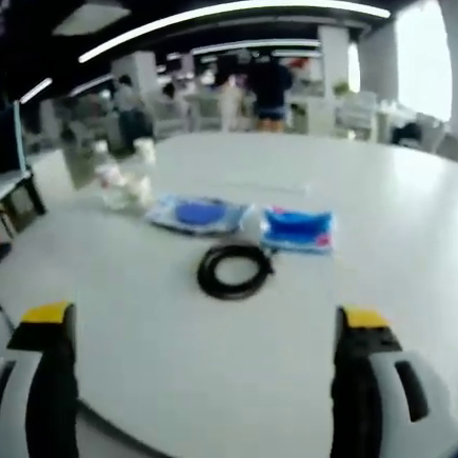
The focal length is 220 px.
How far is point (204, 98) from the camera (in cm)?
261.5
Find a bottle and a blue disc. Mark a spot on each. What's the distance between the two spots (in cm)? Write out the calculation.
Bottle: pixel (108, 174), depth ≈ 51.3 cm
Blue disc: pixel (190, 213), depth ≈ 47.4 cm
Difference in the image plane ≈ 22.4 cm
Depth difference = 51.3 - 47.4 = 3.9 cm
Distance = √(difference in the image plane² + depth difference²) = √(22.4² + 3.9²) = 22.7 cm
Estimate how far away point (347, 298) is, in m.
0.250
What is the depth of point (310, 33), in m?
3.793
